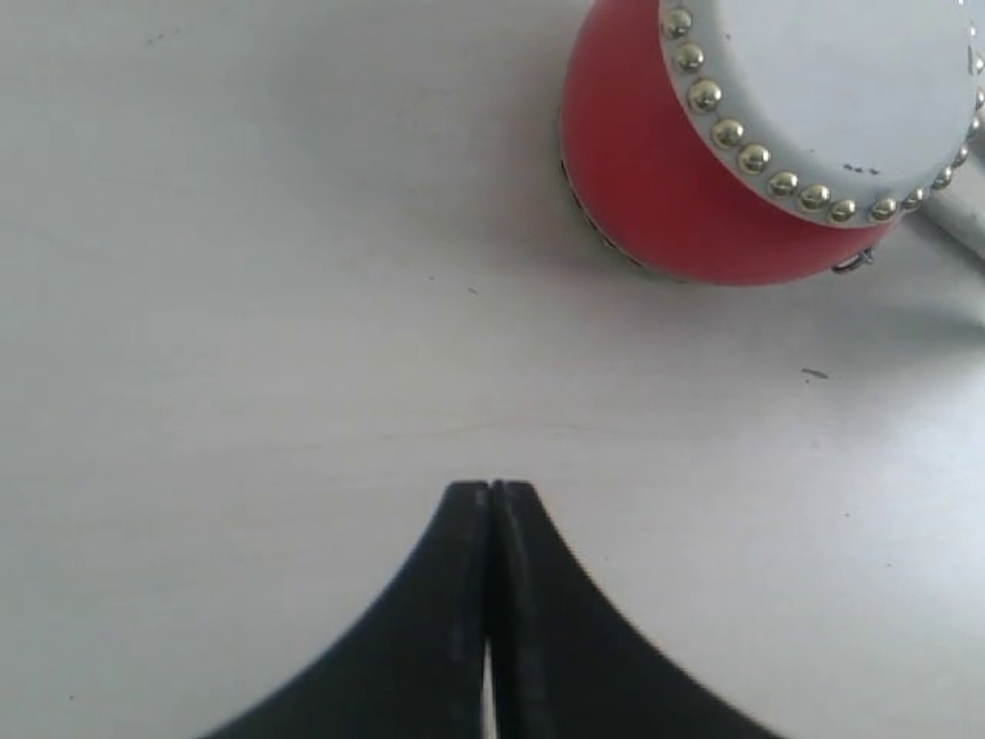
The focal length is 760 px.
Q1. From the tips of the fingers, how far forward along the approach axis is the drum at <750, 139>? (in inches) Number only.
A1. 5.3

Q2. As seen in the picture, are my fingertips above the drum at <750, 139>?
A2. no

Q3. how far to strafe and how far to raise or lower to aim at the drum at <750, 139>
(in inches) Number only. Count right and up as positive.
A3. (3.0, 1.8)

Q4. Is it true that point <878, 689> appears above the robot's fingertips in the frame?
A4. no

